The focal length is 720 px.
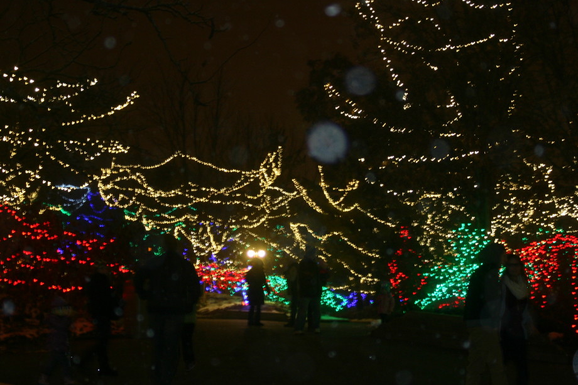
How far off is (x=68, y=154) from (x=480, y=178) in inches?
604

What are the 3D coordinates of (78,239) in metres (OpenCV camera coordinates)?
(-4.53, 1.01, 15.42)

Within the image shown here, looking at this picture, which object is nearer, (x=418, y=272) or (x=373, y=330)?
(x=373, y=330)

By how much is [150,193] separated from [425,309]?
32.0 ft

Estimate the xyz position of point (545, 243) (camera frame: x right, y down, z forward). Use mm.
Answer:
(5108, 1013, 14396)

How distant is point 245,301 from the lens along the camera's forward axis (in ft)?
88.4

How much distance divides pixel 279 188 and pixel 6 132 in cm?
1085

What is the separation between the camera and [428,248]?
911 inches

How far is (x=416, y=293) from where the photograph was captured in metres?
23.5

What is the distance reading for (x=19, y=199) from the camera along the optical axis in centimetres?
1792

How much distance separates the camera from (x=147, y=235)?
751 inches

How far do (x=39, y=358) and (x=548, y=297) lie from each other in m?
9.14

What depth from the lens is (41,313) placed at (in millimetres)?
14681

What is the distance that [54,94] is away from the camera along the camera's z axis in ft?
32.9

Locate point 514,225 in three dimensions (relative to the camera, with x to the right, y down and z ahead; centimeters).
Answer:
(686, 99, 2195)

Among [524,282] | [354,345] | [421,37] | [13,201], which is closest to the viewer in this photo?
[524,282]

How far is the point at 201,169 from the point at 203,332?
22203 millimetres

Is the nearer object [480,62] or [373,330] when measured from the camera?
[373,330]

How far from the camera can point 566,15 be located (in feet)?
56.4

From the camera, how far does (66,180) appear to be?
738 inches

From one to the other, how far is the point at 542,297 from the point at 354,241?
16.5 meters

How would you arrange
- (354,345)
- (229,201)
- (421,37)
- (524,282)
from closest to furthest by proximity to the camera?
(524,282) < (354,345) < (421,37) < (229,201)

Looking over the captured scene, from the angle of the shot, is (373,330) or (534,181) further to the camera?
(534,181)
